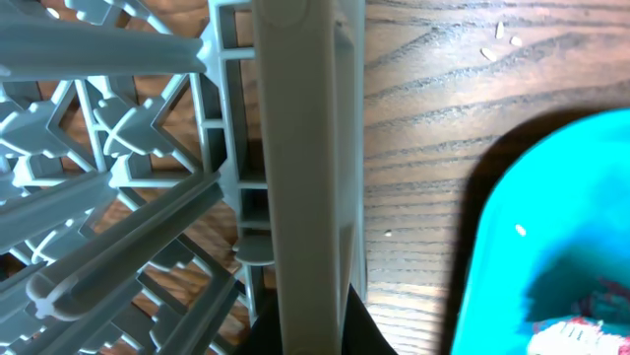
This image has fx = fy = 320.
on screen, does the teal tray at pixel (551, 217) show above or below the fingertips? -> The teal tray at pixel (551, 217) appears above the fingertips in the shot.
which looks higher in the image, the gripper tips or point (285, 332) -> In the image, the gripper tips appear higher than point (285, 332).
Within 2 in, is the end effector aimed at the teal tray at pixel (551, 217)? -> nope
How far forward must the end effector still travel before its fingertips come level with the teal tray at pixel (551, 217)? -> About 4.5 cm along the axis.
